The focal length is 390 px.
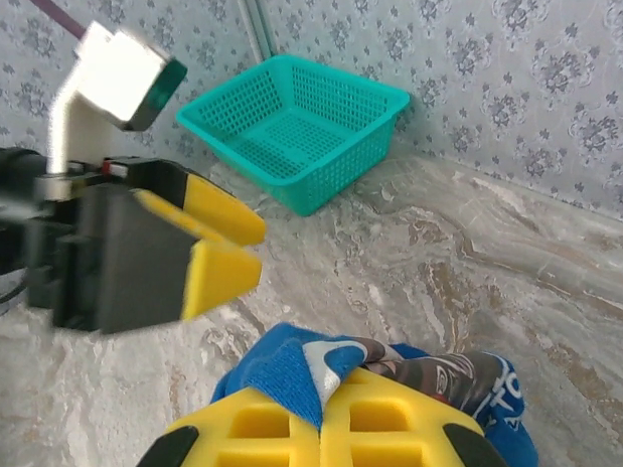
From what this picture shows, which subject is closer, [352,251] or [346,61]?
[352,251]

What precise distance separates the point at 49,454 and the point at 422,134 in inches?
26.33

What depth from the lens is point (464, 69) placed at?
52.7 cm

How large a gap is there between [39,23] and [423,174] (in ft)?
1.941

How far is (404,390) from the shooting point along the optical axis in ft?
0.246

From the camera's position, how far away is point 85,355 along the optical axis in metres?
0.519

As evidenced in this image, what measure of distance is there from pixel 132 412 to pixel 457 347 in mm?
374

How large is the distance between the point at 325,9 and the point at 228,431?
69.6 centimetres

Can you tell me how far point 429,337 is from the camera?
0.435 meters

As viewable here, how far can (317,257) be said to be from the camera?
54.9 cm

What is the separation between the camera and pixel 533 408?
0.367 metres

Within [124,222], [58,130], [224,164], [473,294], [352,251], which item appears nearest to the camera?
[124,222]

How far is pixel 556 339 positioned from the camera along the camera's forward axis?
404 mm

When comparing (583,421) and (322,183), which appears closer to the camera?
(583,421)

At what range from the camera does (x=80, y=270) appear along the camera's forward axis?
16.0cm

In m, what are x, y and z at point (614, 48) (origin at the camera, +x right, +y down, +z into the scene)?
(0.308, -0.188, 0.394)

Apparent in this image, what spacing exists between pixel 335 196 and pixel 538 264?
298mm

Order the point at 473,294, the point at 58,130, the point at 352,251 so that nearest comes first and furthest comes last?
the point at 58,130 < the point at 473,294 < the point at 352,251

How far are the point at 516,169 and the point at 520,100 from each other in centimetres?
10.9

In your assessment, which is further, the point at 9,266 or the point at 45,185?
the point at 9,266

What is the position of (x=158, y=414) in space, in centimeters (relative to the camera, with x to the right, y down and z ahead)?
(-17.3, 20.4, 44.2)

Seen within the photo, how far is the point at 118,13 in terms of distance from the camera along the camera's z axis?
0.601 m

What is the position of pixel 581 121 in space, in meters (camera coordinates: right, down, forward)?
(0.321, -0.133, 0.460)
